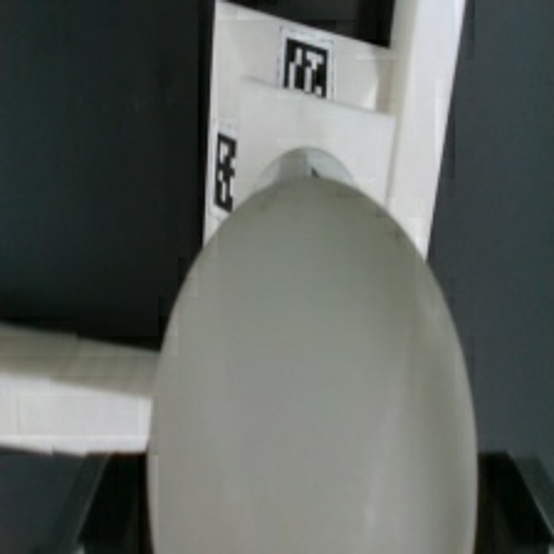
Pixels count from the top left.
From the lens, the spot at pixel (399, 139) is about 0.173 metres away.
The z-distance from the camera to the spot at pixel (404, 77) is 0.172 metres.
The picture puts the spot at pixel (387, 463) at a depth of 0.060 metres.
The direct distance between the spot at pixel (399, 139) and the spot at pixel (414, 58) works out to 0.020 metres.
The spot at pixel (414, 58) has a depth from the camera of 0.167 metres.
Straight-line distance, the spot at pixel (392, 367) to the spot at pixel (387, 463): 0.008 metres.
